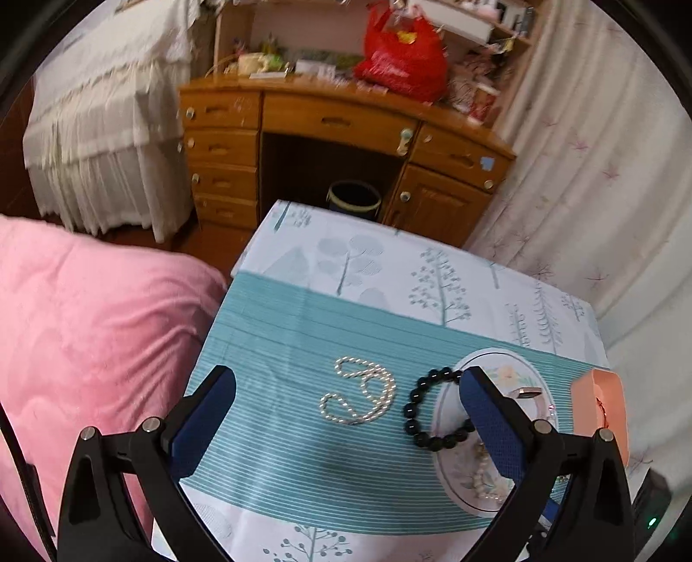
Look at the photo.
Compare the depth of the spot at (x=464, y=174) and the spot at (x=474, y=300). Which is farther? the spot at (x=464, y=174)
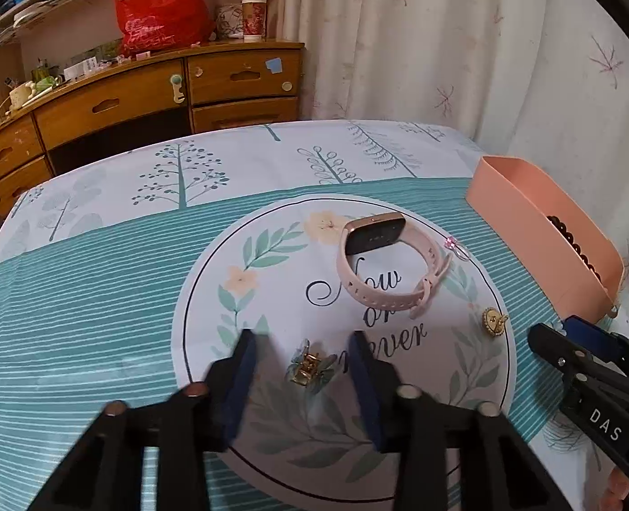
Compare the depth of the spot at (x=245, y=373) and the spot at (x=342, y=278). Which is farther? the spot at (x=342, y=278)
